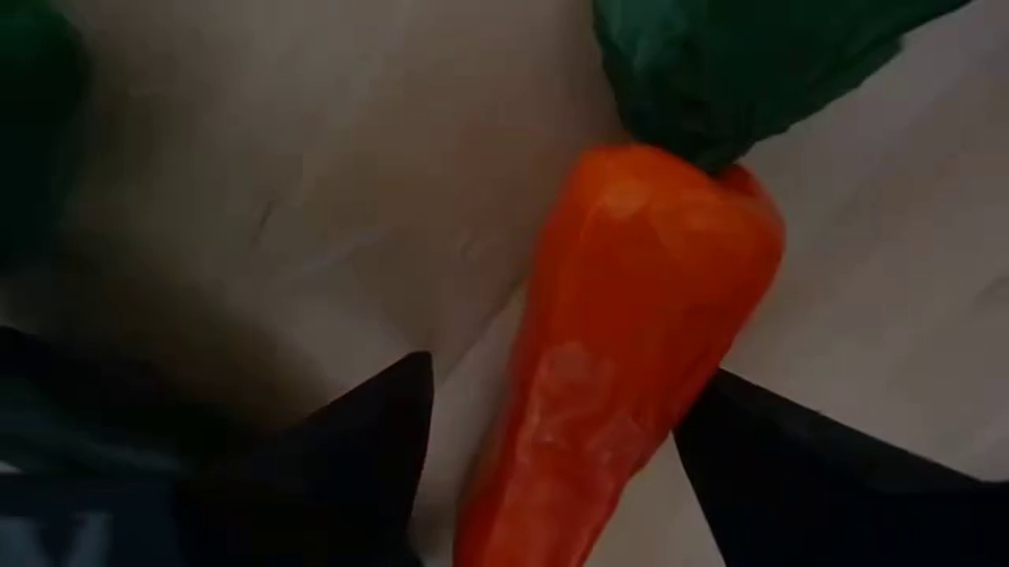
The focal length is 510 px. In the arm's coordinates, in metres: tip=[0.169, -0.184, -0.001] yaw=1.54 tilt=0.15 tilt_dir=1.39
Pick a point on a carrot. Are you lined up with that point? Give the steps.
Carrot: pixel (632, 329)
Spot straight below the gripper: (555, 376)
Offset right in the image ≈ 0.003 m
Offset up in the image ≈ 0.025 m
Image right, in the arm's axes = (cos(yaw), sin(yaw)) = (cos(1.54), sin(1.54)) = (0.031, 1.000)
Image up, in the arm's axes = (-sin(yaw), cos(yaw)) = (-1.000, 0.031)
Move = offset right × image right + offset up × image up = 0.003 × (0.031, 1.000) + 0.025 × (-1.000, 0.031) = (-0.025, 0.004) m
Target = tip + move = (0.169, -0.184) + (-0.025, 0.004) = (0.144, -0.180) m
Length of the move = √((-0.025)² + 0.004²) = 0.025 m
Lined up (within 0.02 m)? 0.025 ≥ 0.02, so no
